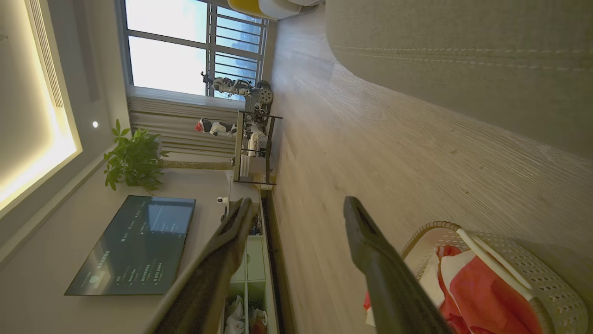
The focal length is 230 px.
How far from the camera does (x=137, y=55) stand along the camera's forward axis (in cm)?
338.2

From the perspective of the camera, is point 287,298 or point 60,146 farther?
point 60,146

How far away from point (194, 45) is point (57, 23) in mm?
1529

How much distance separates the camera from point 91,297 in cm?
189.3

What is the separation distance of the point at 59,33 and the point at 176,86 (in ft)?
4.709

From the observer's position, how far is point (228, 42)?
3.493 m

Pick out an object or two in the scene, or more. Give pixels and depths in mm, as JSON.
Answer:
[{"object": "rack", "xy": [252, 139], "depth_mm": 3208}, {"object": "plant", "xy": [132, 160], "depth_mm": 3130}, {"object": "TV", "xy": [134, 246], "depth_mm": 2224}, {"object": "low cabinet", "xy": [252, 269], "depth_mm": 1818}, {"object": "basket", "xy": [510, 254], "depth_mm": 327}]

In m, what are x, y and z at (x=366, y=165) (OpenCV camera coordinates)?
(0.266, -0.007, 0.872)

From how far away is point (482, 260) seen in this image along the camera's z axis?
33.2 cm

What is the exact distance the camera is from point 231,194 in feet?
8.242

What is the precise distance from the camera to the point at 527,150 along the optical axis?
391mm

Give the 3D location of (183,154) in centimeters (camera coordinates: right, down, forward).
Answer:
(-173.2, -20.8, 357.1)

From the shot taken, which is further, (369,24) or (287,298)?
(287,298)

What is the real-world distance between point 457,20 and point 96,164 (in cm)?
425.7

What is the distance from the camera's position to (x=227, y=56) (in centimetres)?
358.7

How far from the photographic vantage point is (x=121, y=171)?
3.128 metres

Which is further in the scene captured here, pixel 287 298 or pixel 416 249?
pixel 287 298

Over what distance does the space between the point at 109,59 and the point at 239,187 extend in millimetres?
2688
